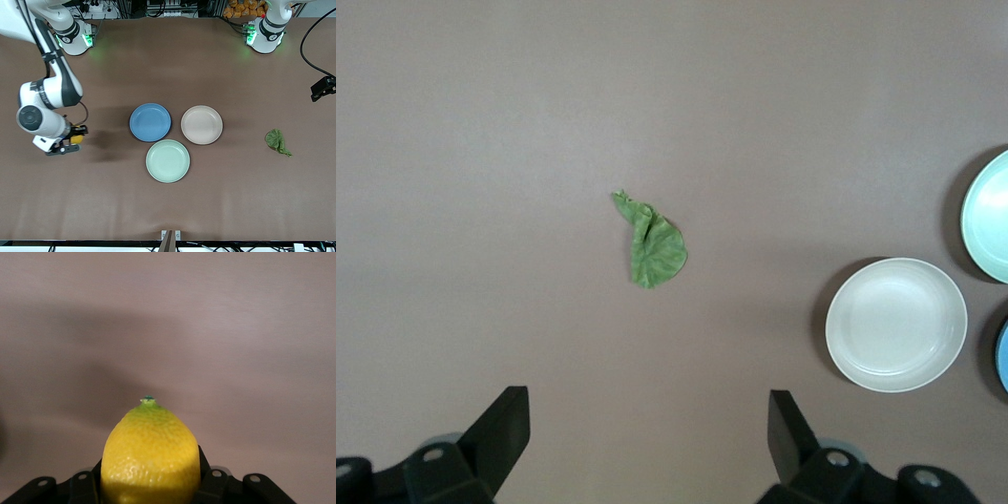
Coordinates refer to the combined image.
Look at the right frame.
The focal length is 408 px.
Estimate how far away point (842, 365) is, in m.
0.585
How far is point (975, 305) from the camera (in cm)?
58.8
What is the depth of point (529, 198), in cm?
58.8
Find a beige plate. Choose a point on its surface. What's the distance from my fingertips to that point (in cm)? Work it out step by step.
Where the fingertips would meet: at (649, 410), depth ≈ 16.4 cm
Beige plate: at (894, 323), depth ≈ 59.1 cm
Forward = object depth - fingertip depth = 59.1 - 16.4 = 42.7 cm
Right of the fingertips ≈ 33.2 cm
Down from the fingertips ≈ 3.6 cm
Distance = sqrt(forward^2 + right^2 + down^2) = sqrt(42.7^2 + 33.2^2 + 3.6^2) = 54.2 cm
